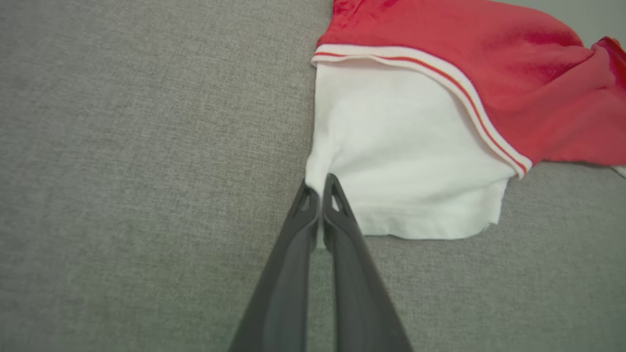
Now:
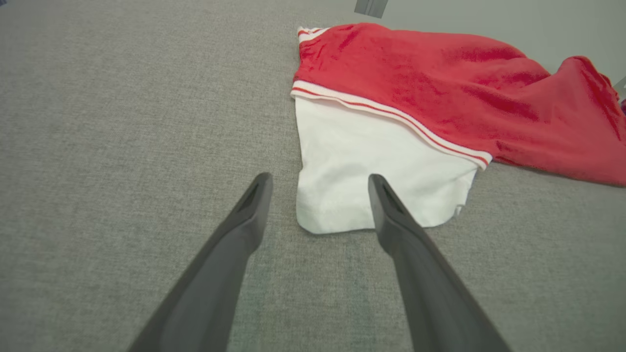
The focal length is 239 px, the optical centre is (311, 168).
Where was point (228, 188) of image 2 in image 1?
[246, 180]
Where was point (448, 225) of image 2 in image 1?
[496, 241]
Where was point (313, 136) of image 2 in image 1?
[352, 119]
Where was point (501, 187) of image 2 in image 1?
[552, 198]
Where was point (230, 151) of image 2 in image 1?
[248, 131]
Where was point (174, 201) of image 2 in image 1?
[177, 194]
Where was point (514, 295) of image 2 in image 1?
[554, 322]
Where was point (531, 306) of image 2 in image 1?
[568, 335]
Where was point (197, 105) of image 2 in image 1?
[206, 65]
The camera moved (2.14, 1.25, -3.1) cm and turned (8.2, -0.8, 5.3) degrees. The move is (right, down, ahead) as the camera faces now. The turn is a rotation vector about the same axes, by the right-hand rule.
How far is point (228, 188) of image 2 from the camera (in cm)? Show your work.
In image 1: (246, 180)
Lens distortion: small
Corrected for the turn = (246, 180) rotated by (-8.2, 0.8, -5.3) degrees = (251, 221)
Shift in y = 221 - 188 = 33 px
Pixels from centre = 221 - 168 = 53 px
Depth = (focal length · move down - pixels from centre · move ahead) / shift = (239 · 1.25 - 53 · (-3.1)) / 33 = (298.75 - (-164.3)) / 33 = 463.05 / 33 = 14.0 cm
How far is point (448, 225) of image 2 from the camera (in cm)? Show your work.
In image 1: (496, 241)
Lens distortion: small
Corrected for the turn = (496, 241) rotated by (-8.2, 0.8, -5.3) degrees = (519, 262)
Shift in x = 519 - 448 = 71 px
Pixels from centre = 519 - 311 = 208 px
Depth = (focal length · move right - pixels from centre · move ahead) / shift = (239 · 2.14 - 208 · (-3.1)) / 71 = (511.46 - (-644.8)) / 71 = 1156.26 / 71 = 16.3 cm
